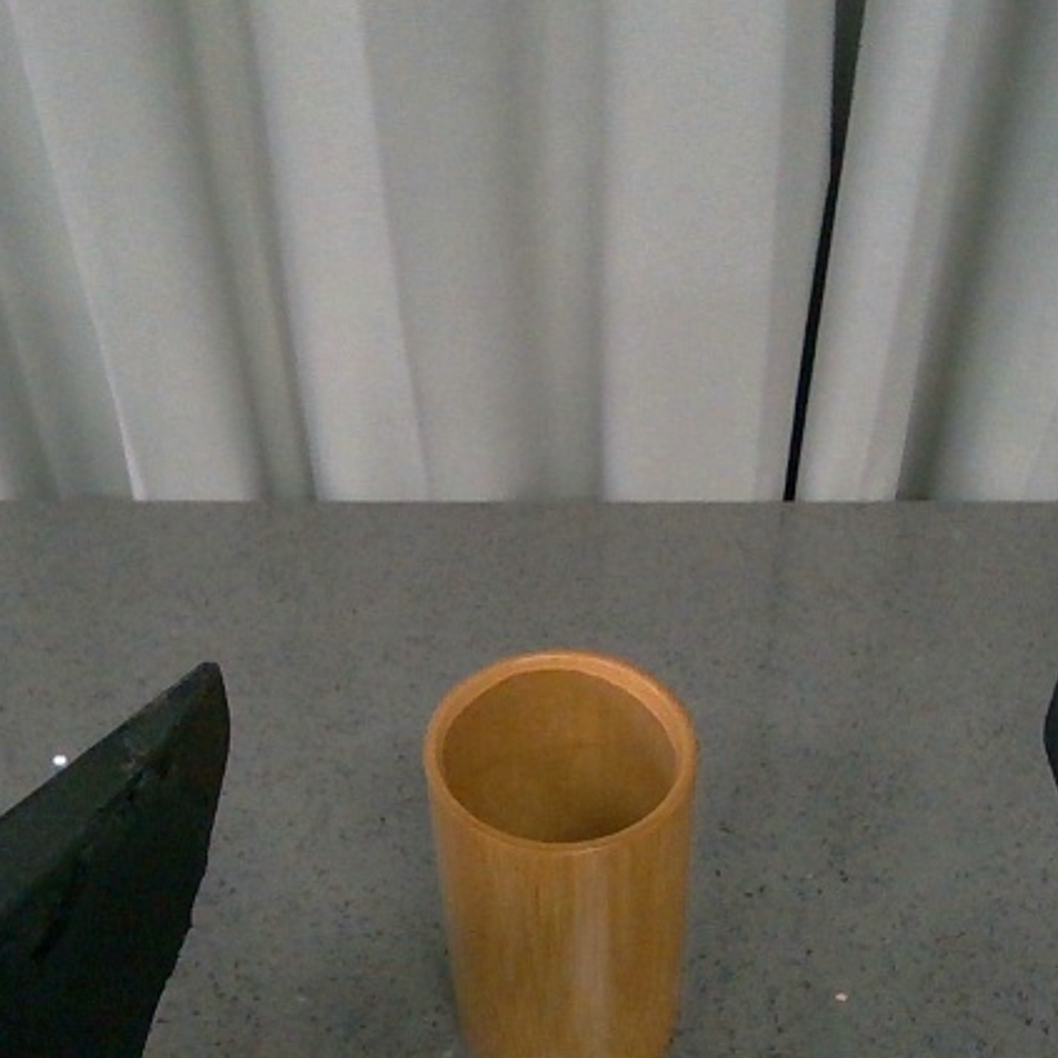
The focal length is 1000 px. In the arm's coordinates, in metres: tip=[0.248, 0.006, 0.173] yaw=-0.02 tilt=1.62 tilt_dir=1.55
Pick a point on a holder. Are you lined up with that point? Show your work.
Holder: at (561, 856)
Where the gripper would land if lowered vertically: below the image
Offset right in the image ~ -0.006 m
Offset up in the image ~ 0.123 m
Image right, in the arm's axes = (cos(yaw), sin(yaw)) = (cos(-0.02), sin(-0.02)) = (1.000, -0.020)
Image up, in the arm's axes = (-sin(yaw), cos(yaw)) = (0.020, 1.000)
Move = offset right * image right + offset up * image up = -0.006 * (1.000, -0.020) + 0.123 * (0.020, 1.000) = (-0.004, 0.123) m
New position = tip + move = (0.248, 0.006) + (-0.004, 0.123) = (0.244, 0.129) m
Distance to move = sqrt((-0.004)**2 + 0.123**2) = 0.123 m
Lined up (within 0.02 m)? 0.123 >= 0.02, so no
